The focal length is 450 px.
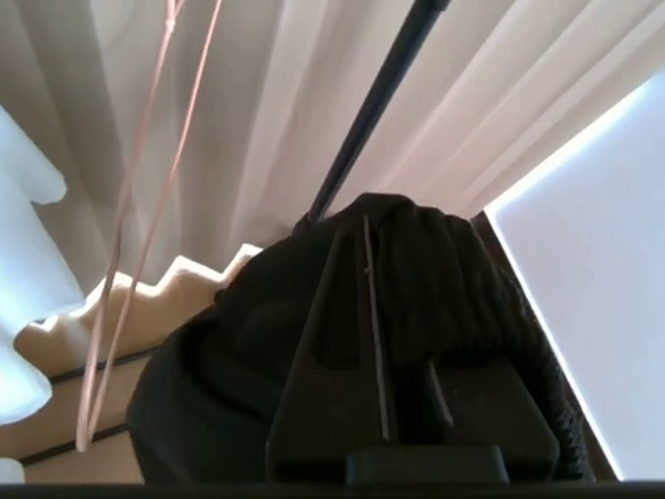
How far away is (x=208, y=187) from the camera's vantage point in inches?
36.40

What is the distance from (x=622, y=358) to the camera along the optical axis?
129.1cm

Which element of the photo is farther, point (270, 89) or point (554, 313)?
point (554, 313)

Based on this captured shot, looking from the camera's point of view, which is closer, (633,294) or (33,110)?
(33,110)

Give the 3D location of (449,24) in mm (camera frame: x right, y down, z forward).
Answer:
(190, -366, 728)

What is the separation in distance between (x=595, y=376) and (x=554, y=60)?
3.212 feet

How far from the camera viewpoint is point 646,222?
3.867 feet

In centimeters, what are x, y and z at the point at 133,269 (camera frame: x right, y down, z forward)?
(-49.4, 4.9, 114.8)

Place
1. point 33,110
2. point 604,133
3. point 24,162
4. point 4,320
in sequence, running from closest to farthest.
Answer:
point 24,162 < point 33,110 < point 4,320 < point 604,133

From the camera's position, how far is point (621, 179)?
4.028ft

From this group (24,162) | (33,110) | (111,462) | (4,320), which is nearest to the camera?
(24,162)

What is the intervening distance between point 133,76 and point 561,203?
129.2 cm

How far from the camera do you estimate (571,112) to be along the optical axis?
1198mm

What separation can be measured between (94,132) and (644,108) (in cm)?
126.9

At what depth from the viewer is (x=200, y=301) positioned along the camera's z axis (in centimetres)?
132.3

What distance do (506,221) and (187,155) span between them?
47.62 inches

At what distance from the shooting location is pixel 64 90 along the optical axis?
611mm

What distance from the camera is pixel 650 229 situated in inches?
46.20

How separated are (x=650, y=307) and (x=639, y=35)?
2.287ft

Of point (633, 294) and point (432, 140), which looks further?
point (633, 294)

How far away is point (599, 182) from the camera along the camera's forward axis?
1.29 metres

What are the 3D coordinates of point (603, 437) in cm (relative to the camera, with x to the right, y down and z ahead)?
(84.7, 58.8, 138.1)

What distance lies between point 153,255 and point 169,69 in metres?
0.59
